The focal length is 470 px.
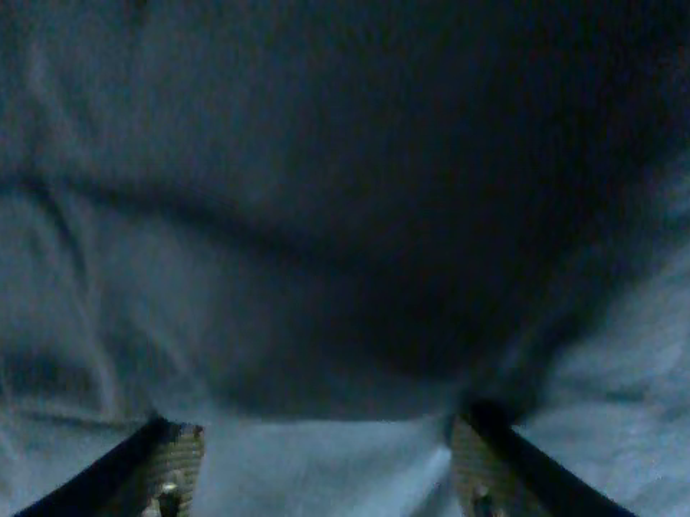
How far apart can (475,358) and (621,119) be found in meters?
0.046

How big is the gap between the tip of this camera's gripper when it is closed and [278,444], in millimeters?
15

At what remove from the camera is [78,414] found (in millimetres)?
105

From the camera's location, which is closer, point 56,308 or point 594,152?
point 594,152

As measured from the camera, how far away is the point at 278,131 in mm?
72

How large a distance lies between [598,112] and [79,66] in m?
0.077

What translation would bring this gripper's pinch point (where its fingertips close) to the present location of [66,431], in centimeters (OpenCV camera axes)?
(-6.3, 0.7, 1.4)

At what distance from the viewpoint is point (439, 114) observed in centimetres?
6.9

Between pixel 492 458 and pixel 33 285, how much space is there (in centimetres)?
9.1

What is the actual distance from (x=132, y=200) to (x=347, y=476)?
0.246ft

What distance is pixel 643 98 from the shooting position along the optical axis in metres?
0.065

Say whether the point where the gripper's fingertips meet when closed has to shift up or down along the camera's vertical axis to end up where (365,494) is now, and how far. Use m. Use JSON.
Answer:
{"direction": "down", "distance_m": 0.020}

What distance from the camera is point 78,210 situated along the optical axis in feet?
0.267

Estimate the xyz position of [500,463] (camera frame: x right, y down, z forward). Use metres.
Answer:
(0.024, 0.031, 0.072)

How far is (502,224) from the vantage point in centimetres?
7.5

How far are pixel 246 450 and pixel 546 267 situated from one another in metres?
0.075

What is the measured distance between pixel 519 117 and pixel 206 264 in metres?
0.057

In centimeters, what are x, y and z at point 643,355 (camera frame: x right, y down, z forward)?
(5.3, 1.7, 8.4)

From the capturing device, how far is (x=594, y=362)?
0.086 metres

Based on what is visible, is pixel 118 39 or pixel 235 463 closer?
pixel 118 39

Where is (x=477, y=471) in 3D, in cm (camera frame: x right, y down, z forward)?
(2.3, 3.8, 8.3)

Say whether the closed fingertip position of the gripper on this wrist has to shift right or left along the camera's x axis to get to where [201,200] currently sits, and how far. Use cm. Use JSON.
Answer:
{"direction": "left", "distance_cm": 2.0}

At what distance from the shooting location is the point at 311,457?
0.104 metres

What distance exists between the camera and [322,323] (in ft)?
0.284

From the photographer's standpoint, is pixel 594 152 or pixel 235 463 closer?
pixel 594 152
